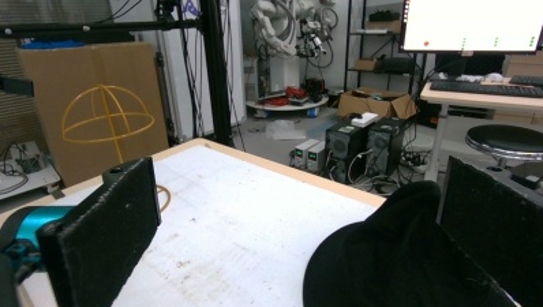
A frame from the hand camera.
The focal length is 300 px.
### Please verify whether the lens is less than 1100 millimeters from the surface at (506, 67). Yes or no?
No.

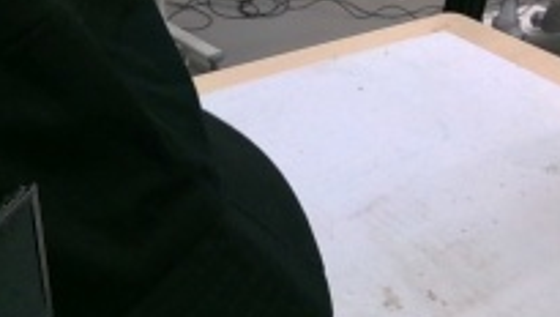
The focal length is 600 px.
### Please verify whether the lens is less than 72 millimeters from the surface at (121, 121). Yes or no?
No.

